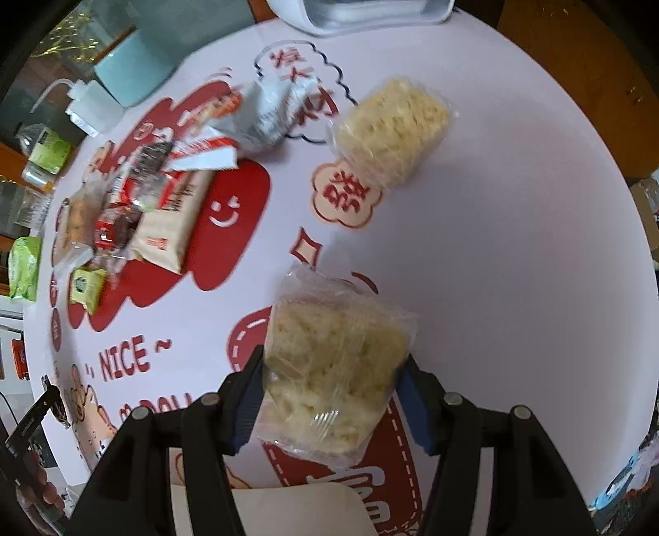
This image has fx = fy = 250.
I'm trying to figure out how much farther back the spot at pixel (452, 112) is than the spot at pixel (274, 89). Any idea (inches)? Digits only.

1.3

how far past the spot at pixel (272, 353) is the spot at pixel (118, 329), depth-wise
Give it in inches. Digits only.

2.9

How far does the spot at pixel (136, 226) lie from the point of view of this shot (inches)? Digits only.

7.4

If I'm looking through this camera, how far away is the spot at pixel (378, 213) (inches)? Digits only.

6.4

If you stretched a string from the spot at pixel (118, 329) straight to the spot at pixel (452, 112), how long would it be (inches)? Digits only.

14.7

